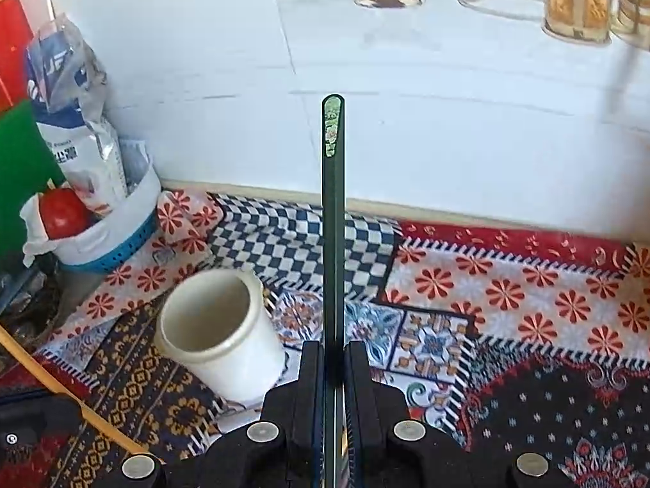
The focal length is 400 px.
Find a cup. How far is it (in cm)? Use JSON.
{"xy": [215, 329], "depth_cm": 33.2}
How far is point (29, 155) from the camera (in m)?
0.45
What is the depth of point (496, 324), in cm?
34.2
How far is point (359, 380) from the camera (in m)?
0.10
